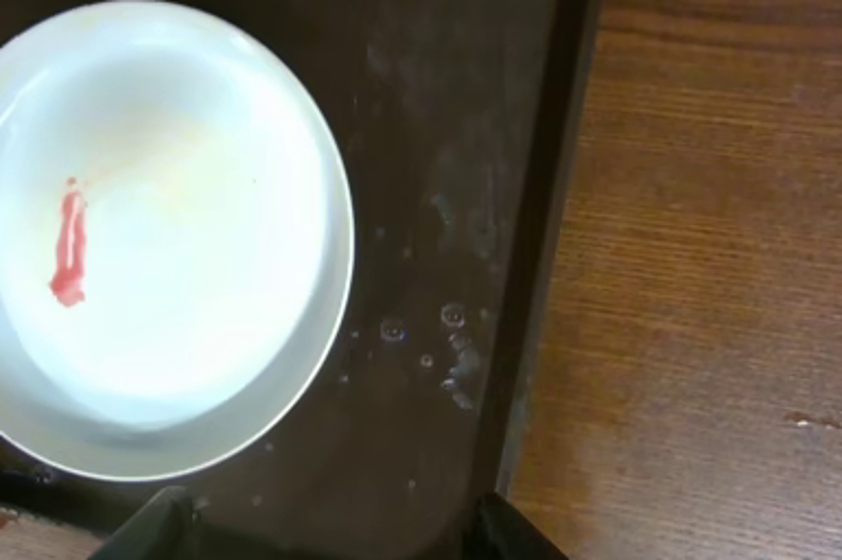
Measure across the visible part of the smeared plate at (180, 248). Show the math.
Physical size ≈ 19.2 cm
Opposite edges: (132, 1), (132, 480)
Apparent size = 480 - 1 = 479 px
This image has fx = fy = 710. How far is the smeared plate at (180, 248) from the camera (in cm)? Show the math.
Depth = focal length * physical size / apparent size = 710 * 19.2 / 479 = 28.5 cm
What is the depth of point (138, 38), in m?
0.293
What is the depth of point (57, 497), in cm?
30.4
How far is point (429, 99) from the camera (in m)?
0.275
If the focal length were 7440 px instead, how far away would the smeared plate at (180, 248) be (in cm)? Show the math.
Depth = focal length * physical size / apparent size = 7440 * 19.2 / 479 = 298.2 cm
